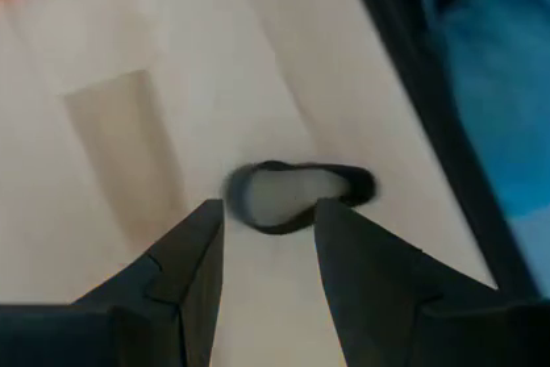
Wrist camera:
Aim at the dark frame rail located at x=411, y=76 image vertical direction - Up.
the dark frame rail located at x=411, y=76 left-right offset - Right 6.7 centimetres.
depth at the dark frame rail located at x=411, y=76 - 18.9 centimetres.
